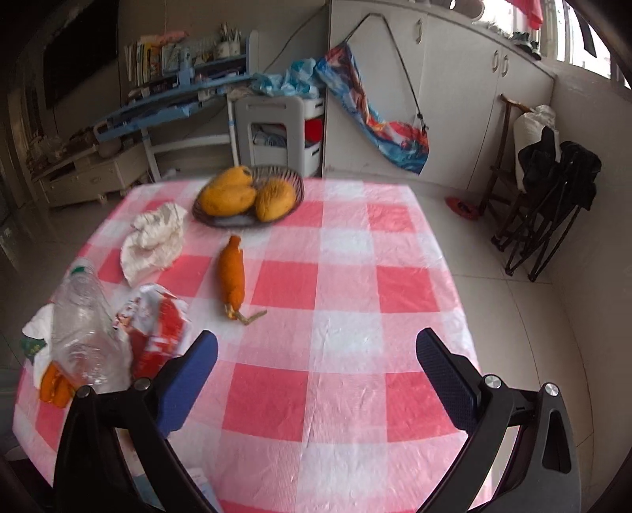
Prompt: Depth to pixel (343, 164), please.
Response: About 42.7 inches

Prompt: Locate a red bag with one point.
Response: (161, 327)

